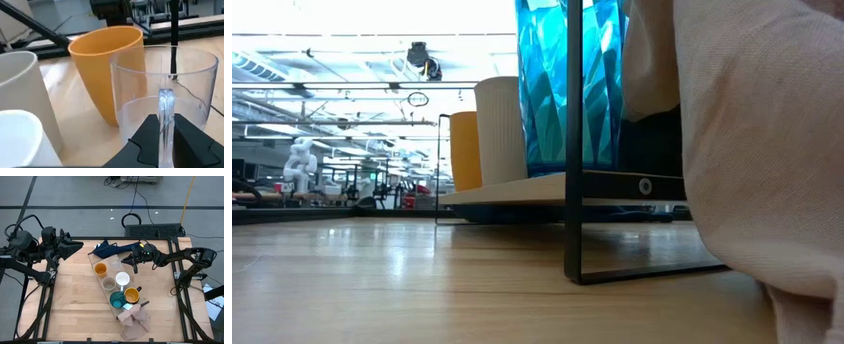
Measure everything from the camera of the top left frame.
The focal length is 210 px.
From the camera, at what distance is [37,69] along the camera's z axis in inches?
8.02

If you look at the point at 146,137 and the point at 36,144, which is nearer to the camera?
the point at 146,137

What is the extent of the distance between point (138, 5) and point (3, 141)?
2035 millimetres

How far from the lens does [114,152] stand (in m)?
0.226

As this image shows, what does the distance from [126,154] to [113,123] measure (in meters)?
0.196

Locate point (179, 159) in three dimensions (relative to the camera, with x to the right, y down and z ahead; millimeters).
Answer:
(26, 29, 77)

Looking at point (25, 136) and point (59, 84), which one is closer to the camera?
point (25, 136)

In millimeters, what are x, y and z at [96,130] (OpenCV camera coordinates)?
(-19, 57, 265)

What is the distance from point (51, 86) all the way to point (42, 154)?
0.374 meters

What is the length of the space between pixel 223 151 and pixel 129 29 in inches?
7.87

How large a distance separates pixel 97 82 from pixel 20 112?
0.250 feet

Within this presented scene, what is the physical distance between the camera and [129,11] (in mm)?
565

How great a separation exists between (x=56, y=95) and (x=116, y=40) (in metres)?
0.240

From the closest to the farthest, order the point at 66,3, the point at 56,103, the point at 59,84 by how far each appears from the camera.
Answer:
the point at 56,103
the point at 59,84
the point at 66,3

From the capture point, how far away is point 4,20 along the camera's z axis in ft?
11.982

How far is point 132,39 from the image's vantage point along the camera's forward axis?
24.1 cm

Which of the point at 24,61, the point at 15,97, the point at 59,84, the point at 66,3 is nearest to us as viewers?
the point at 15,97

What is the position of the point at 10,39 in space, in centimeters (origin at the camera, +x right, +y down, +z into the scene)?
(-163.8, -72.1, 374.3)

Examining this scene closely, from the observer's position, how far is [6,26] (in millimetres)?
3678

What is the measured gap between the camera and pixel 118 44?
25.5cm

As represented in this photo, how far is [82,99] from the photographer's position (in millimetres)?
414

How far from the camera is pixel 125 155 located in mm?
64
